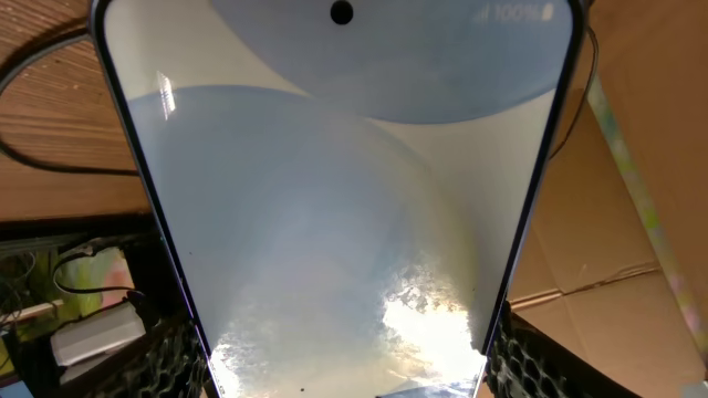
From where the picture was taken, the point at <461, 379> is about 3.8 in away.
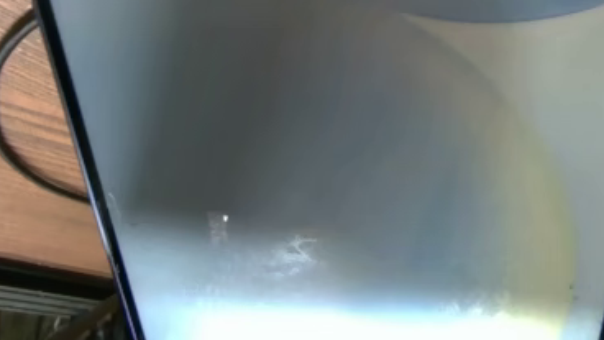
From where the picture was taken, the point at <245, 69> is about 2.4 in away.
